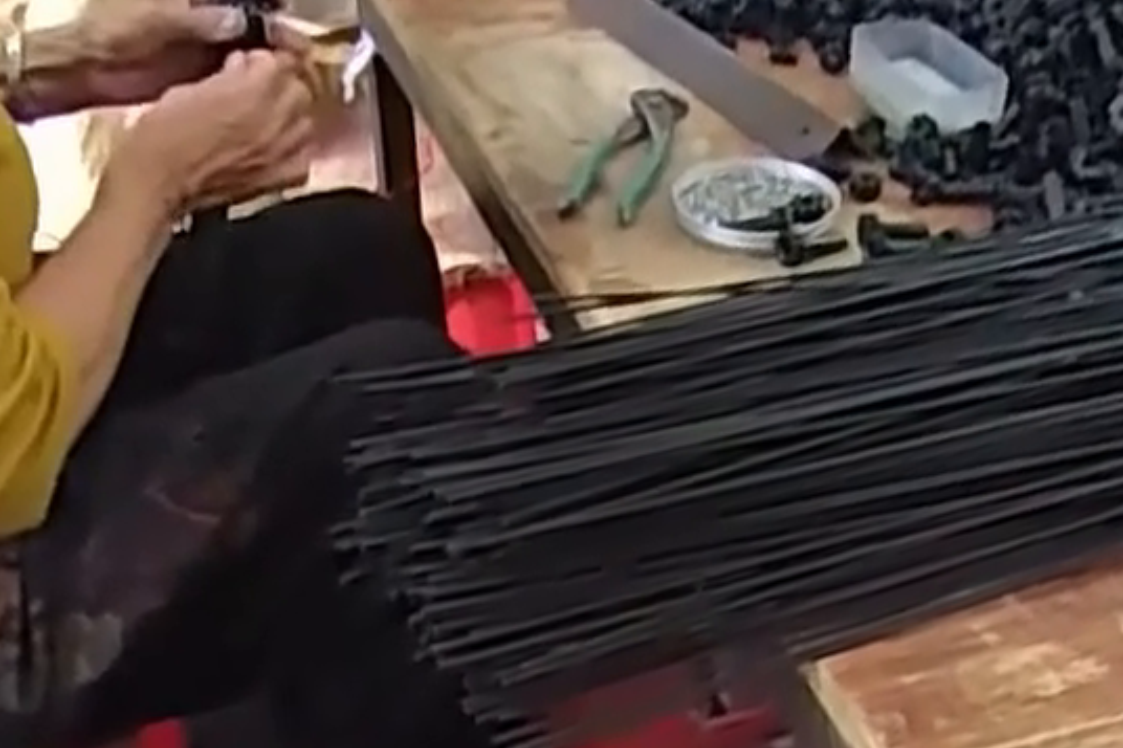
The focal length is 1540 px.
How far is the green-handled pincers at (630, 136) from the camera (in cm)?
89.2
